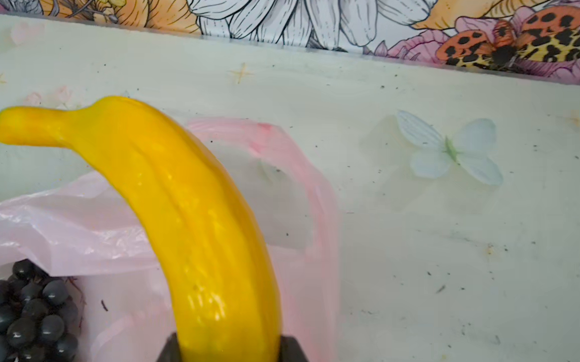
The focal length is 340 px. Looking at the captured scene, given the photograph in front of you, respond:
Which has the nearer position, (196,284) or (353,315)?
(196,284)

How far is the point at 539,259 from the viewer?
35.1 centimetres

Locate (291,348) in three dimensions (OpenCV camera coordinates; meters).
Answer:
(-0.001, 0.039, 0.088)

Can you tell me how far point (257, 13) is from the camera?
0.444 metres

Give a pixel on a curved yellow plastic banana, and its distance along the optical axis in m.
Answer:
(202,230), 0.081 m

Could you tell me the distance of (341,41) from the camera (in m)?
0.470

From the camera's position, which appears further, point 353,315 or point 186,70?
point 186,70

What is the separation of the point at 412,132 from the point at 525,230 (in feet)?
0.428

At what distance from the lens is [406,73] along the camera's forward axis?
44.5 centimetres

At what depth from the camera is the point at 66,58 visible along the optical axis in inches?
16.33

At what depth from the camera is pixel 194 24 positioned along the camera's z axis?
46.7cm

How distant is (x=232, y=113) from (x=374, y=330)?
25.1 cm

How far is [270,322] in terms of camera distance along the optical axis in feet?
0.286

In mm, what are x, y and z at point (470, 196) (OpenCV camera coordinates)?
(173, 13, 373)

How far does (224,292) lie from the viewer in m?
0.081

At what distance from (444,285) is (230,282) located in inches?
11.56

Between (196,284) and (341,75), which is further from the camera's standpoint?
(341,75)

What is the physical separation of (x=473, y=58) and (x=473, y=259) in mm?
258
